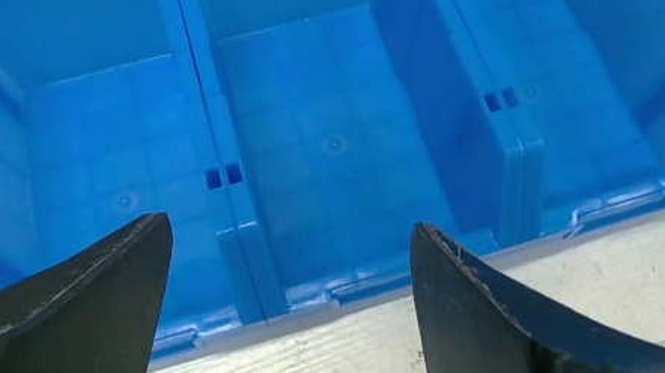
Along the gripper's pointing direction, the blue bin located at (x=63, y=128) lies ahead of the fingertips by 211 mm.
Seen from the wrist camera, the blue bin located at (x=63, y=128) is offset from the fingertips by 177 mm left.
